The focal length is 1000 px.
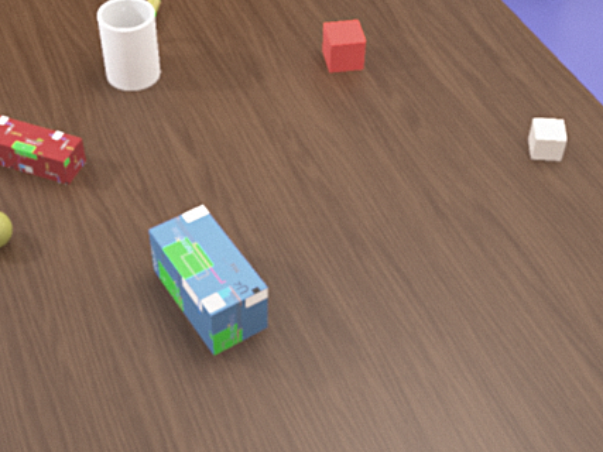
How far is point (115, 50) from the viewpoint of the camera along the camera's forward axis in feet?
4.178

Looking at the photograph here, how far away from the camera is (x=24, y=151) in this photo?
118.8 centimetres

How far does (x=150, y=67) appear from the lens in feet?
4.291

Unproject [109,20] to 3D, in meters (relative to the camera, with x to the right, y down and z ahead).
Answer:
(-0.251, -0.268, 1.301)

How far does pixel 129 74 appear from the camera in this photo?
1300mm

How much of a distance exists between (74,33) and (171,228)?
1.514 ft

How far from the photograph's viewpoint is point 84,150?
1218mm

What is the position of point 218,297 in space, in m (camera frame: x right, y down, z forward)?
(-0.083, 0.071, 1.013)

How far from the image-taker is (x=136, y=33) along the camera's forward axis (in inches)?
49.39

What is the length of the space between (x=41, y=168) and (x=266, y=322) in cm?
34.8

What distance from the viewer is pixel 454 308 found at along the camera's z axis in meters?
1.096

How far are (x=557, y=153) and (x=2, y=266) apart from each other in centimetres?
67.6

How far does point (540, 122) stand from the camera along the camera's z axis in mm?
1243

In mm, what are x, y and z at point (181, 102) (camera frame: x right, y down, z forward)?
(-157, -162, 1308)

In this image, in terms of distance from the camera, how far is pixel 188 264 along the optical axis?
1.040 metres
